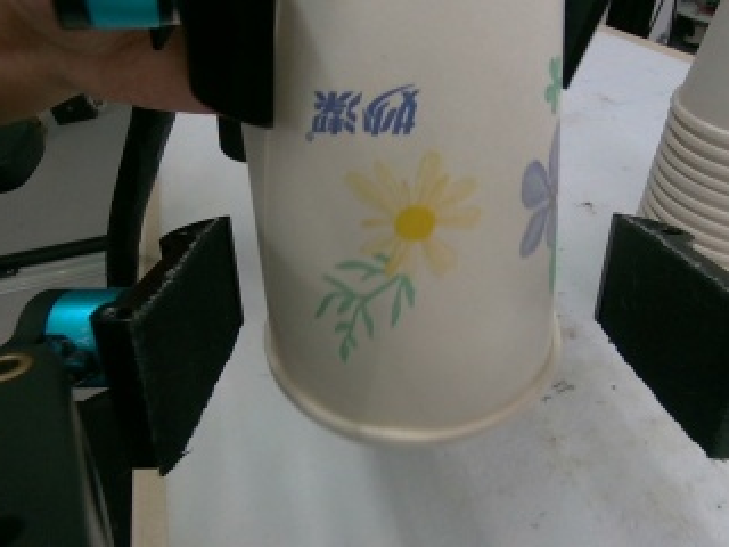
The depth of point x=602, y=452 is 7.2 inches.
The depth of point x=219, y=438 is 8.0 inches.
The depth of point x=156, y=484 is 7.5 inches.
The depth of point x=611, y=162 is 13.4 inches.
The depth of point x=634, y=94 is 16.8 inches.
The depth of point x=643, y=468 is 6.9 inches.
